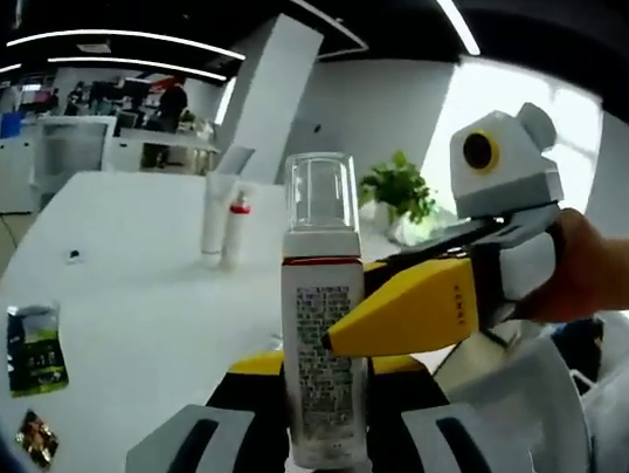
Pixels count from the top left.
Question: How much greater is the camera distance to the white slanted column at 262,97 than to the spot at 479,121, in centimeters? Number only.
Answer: 243.6

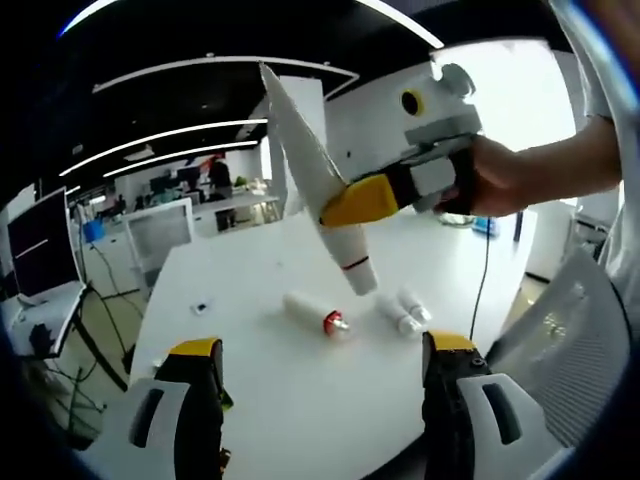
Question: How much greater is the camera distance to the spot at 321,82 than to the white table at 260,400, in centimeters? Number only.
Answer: 250.9

